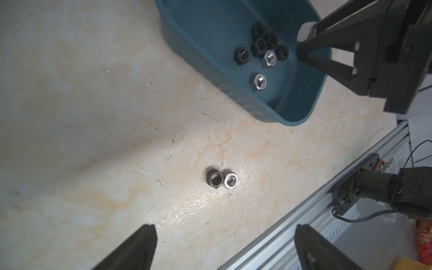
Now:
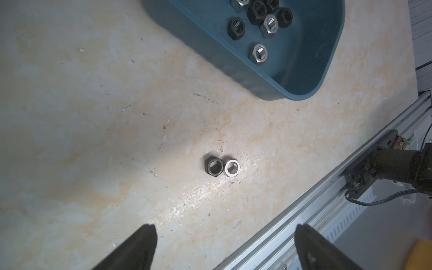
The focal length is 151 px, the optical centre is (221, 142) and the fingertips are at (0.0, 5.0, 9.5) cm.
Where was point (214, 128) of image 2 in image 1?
[217, 144]
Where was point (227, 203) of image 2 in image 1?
[224, 213]
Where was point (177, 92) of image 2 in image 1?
[187, 111]
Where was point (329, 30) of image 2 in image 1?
[318, 68]
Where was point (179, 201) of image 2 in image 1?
[181, 209]
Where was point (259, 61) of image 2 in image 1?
[259, 88]
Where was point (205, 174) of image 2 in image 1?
[206, 185]
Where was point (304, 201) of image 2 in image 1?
[294, 215]
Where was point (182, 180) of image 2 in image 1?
[185, 189]
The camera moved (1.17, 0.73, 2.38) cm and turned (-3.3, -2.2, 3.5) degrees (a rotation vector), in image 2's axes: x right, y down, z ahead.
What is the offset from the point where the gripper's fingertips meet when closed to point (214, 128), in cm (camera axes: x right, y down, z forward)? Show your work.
In image 1: (217, 144)
Lens distortion: small
Without the rotation = (217, 144) rotated by (3.3, 2.2, -3.5) degrees = (223, 135)
Parallax in x = 223 − 214 = 9 px, too small to triangulate
Depth ≈ 21.0 cm
Right of the camera = (x − centre x) × depth / focal length = (214 − 221) × 21.0 / 151 = -1.0 cm
Down from the camera = (y − centre y) × depth / focal length = (128 − 142) × 21.0 / 151 = -1.9 cm
From the fingertips = (right, down, depth) − fingertips = (-1.0, -1.9, 21.0) − (0.0, 5.0, 9.5) = (-1.0, -6.9, 11.5) cm
Would the fingertips close on that exact spot? no
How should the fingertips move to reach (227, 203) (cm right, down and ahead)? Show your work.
In image 1: (224, 213)
Lens distortion: small
Without the rotation = (224, 213) rotated by (3.3, 2.2, -3.5) degrees = (234, 202)
Parallax in x = 234 − 227 = 7 px, too small to triangulate
Depth ≈ 22.5 cm
Right of the camera ≈ 0.9 cm
Down from the camera ≈ 8.4 cm
From the fingertips = (right, down, depth) − fingertips = (0.9, 8.4, 22.5) − (0.0, 5.0, 9.5) = (0.9, 3.4, 13.0) cm
Would the fingertips close on that exact spot? no
